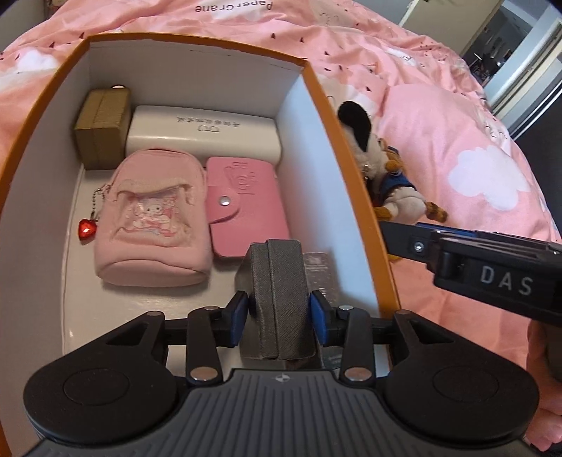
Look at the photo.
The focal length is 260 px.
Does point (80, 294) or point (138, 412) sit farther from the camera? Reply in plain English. Farther: point (80, 294)
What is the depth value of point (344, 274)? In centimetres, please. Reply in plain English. 18cm from the camera.
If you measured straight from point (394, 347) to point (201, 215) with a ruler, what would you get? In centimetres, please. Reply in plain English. Roughly 16cm.
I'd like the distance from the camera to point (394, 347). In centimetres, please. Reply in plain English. 8cm or so.
